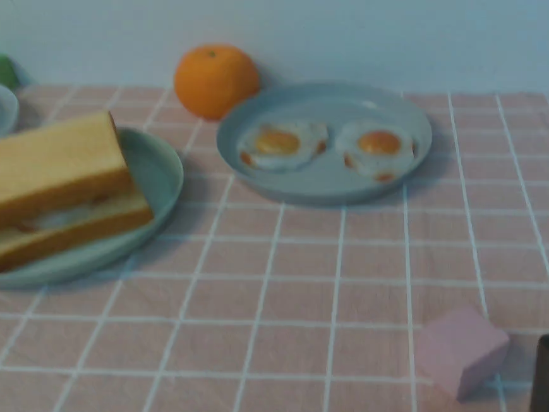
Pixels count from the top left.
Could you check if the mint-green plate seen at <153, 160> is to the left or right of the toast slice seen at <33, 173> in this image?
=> right
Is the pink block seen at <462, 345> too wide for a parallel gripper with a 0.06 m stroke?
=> no
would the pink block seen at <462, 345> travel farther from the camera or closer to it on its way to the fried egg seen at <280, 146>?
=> farther
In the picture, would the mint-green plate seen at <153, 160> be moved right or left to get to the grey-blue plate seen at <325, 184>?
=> right
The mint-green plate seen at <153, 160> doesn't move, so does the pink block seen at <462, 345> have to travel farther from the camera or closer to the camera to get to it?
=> farther
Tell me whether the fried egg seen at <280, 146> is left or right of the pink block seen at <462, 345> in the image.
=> left
